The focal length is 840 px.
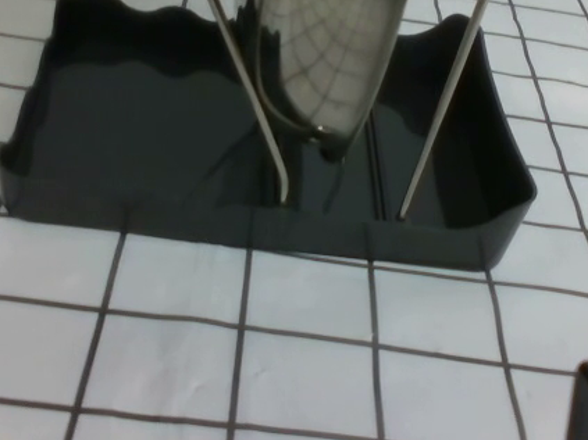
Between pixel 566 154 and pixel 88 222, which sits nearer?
pixel 88 222

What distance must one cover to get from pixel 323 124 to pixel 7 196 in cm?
12.8

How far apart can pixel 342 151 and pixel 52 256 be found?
0.381ft

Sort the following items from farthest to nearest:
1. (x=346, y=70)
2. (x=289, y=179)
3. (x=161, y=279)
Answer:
(x=289, y=179) > (x=161, y=279) > (x=346, y=70)

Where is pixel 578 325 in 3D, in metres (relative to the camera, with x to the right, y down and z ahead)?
(0.117, 0.043, 0.349)

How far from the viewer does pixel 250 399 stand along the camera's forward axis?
29.2cm

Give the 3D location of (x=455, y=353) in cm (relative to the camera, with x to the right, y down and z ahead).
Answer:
(6.2, 5.1, 32.5)

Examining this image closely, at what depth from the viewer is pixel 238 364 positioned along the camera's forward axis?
0.30 metres

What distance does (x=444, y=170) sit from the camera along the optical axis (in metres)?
0.40

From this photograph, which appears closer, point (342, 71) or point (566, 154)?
point (342, 71)

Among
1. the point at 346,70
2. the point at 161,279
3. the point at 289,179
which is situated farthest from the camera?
the point at 289,179

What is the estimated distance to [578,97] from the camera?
475mm

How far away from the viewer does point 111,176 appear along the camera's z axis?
0.36 m

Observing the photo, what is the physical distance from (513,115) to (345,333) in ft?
0.63

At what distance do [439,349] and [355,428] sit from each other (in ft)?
0.17

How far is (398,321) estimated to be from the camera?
0.33 meters

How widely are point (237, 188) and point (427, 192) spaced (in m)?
0.09

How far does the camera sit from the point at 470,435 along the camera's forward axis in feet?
0.98

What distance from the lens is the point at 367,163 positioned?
0.40 m

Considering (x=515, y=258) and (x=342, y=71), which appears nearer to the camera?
(x=342, y=71)

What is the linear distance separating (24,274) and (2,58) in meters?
0.14

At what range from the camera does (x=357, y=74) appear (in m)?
0.27

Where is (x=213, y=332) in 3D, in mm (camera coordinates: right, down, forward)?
(-29, 41, 309)
